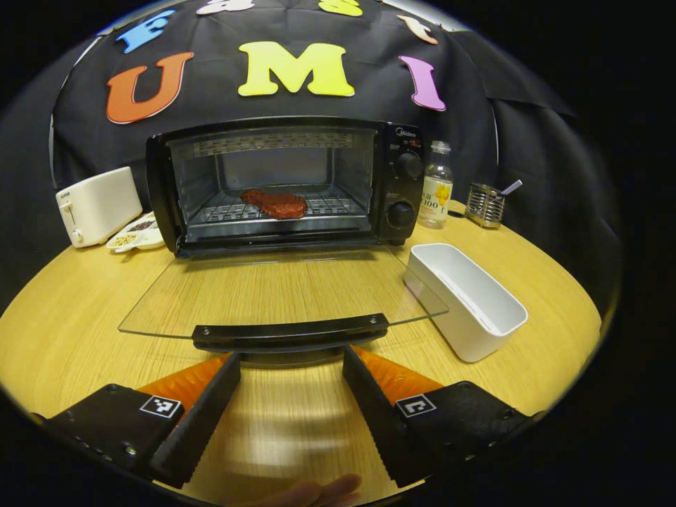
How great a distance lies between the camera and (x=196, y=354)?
14.1 cm

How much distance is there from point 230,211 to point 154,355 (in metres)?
0.241

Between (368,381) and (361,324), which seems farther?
(361,324)

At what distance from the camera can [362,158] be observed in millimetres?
282

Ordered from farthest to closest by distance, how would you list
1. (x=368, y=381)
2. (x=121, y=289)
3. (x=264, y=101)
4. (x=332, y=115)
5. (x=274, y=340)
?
(x=332, y=115)
(x=264, y=101)
(x=121, y=289)
(x=274, y=340)
(x=368, y=381)

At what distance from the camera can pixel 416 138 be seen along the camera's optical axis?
230mm

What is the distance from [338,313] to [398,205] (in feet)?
0.547

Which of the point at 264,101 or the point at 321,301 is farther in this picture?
the point at 264,101

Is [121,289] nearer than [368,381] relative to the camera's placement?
No

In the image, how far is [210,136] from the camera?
0.187m

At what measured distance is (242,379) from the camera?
0.429 feet

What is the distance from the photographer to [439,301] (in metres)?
0.192

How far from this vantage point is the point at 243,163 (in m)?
0.403

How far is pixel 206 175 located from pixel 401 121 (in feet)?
2.000

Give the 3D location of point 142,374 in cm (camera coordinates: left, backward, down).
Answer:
(15.1, -10.3, 11.5)

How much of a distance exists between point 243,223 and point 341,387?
0.231m

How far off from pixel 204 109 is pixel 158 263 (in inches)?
19.57

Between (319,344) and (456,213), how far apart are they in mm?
543

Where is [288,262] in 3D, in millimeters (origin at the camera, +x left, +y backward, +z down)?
(63, -282, 13)

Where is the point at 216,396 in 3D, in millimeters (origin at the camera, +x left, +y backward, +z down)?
(57, -79, 84)

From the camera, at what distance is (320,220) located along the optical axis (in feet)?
0.905

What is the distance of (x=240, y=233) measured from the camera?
0.842ft

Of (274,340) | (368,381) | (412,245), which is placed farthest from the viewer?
(412,245)
